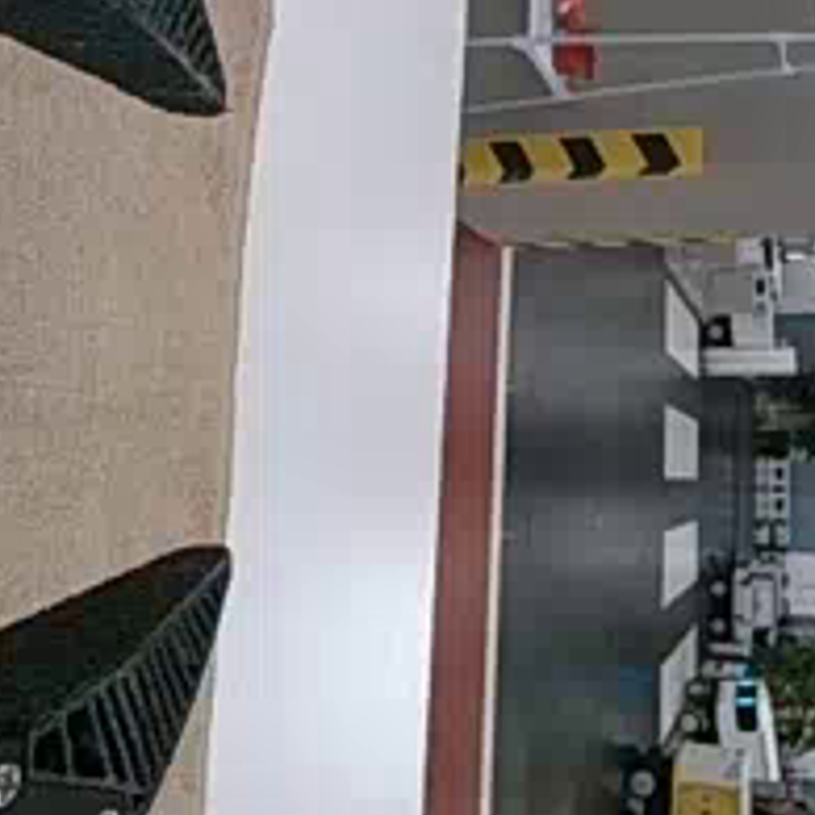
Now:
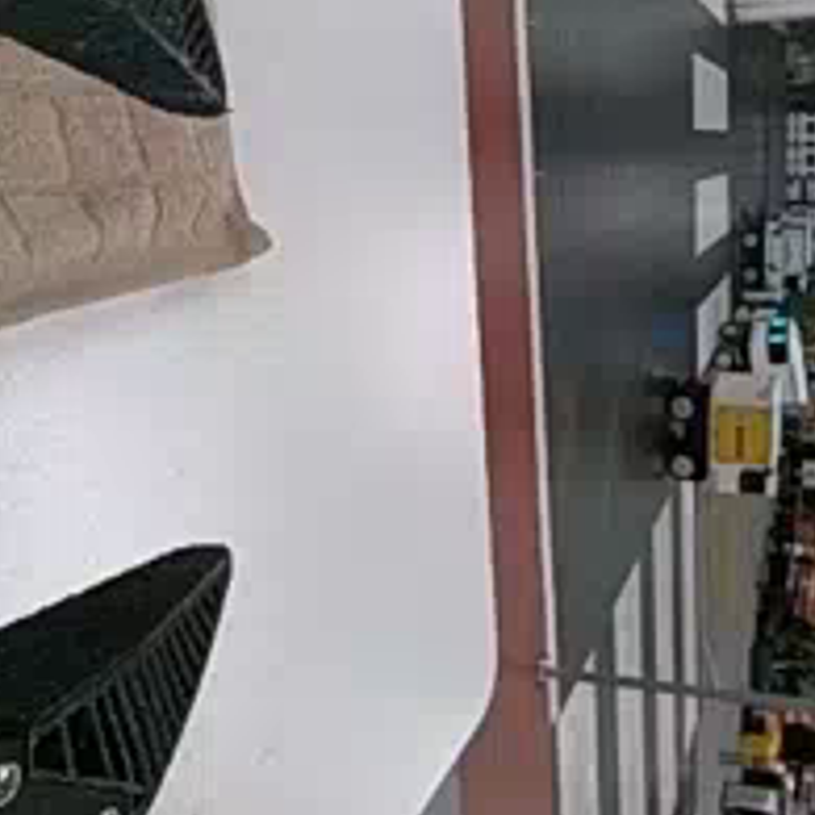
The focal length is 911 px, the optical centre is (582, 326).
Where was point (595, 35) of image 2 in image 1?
[572, 394]
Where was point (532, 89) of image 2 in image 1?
[508, 441]
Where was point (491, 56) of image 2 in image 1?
[469, 420]
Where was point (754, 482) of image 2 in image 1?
out of view
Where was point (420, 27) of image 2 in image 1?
[394, 582]
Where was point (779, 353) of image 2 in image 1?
[748, 719]
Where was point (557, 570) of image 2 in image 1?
out of view
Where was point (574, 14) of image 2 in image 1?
[553, 376]
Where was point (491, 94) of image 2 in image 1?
[466, 456]
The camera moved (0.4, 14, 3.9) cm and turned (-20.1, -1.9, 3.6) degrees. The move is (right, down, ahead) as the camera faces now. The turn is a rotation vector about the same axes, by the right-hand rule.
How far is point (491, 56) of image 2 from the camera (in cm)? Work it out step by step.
Match in image 1: (469, 420)
Lens distortion: small
Without the rotation = (469, 420) rotated by (20.1, 1.9, -3.6) degrees = (493, 102)
Shift in y = 102 - 56 = 46 px
Pixels from centre = 102 - 326 = -224 px
Depth = (focal length · move down - pixels from centre · move ahead) / shift = (911 · 14 - (-224) · 3.9) / 46 = (12754 - (-873.6)) / 46 = 13627.6 / 46 = 296.3 cm
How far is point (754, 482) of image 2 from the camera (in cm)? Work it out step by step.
Match in image 1: out of view, so can't triangulate
Depth by eye ≈ 552.3 cm
